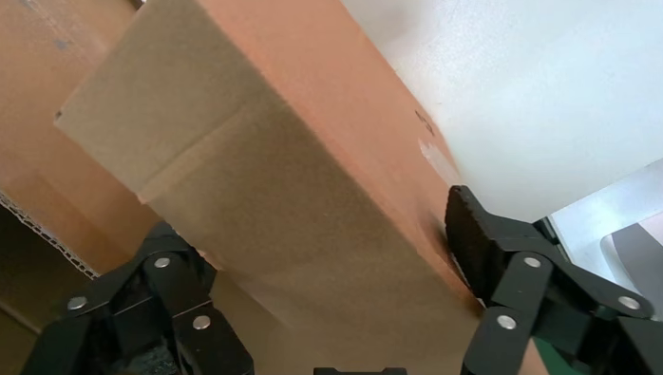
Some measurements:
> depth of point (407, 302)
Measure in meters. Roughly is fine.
0.13 m
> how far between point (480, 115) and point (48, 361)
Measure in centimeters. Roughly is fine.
31 cm
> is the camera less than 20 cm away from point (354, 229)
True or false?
True
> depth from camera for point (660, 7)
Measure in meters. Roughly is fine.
0.29 m
